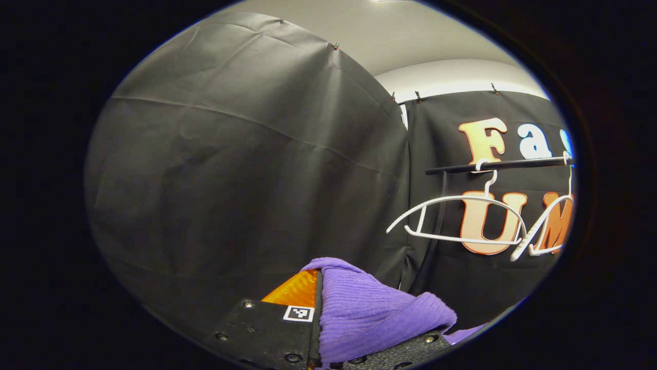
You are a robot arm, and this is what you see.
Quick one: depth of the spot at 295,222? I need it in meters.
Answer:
0.353 m.
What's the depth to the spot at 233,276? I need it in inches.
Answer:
Close to 9.8 in.
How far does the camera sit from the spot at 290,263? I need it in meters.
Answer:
Approximately 0.346 m.
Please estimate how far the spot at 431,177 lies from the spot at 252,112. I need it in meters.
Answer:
That's roughly 0.707 m.
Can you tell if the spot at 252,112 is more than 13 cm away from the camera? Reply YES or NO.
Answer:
YES
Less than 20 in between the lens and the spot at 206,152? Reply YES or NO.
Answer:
YES
